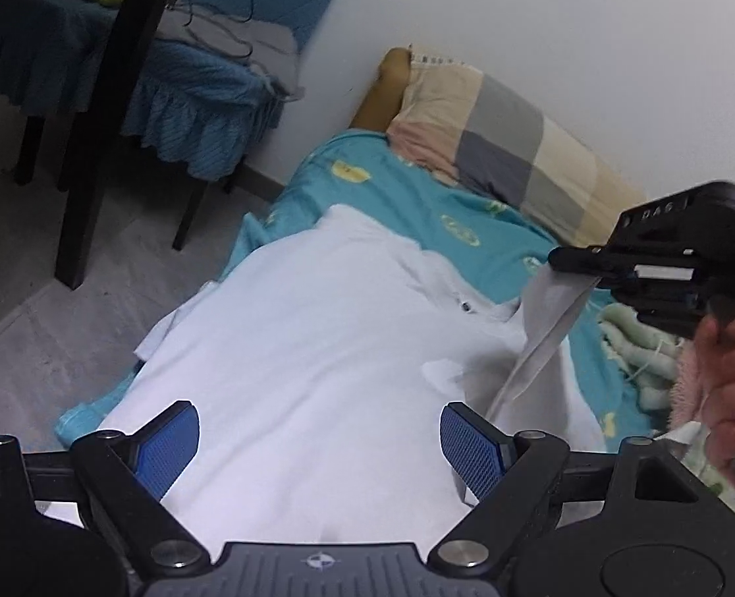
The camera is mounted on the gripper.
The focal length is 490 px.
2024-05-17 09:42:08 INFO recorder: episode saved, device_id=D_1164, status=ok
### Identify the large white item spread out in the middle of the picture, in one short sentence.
It is a white shirt laid out on the bed.

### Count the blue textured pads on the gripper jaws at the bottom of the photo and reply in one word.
Two

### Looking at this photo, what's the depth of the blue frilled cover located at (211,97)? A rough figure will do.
About 831 millimetres.

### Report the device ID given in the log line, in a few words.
Device ID D_1164

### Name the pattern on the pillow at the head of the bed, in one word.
Checked

